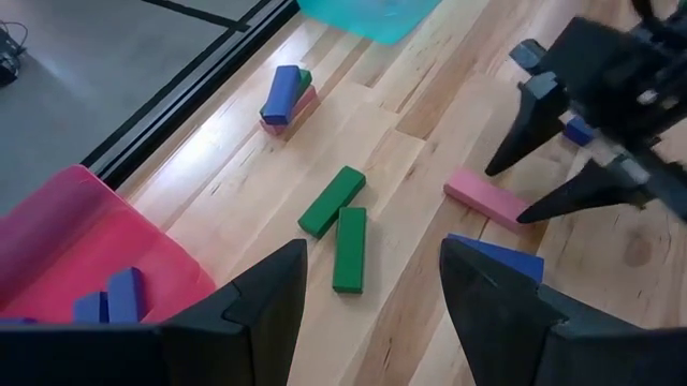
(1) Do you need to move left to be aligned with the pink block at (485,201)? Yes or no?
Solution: no
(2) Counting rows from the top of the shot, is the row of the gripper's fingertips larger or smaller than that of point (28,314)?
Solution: smaller
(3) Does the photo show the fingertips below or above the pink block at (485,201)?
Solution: below
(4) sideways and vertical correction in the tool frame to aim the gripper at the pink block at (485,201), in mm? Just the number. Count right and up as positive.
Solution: (111, -52)
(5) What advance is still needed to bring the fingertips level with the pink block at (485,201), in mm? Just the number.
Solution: 187
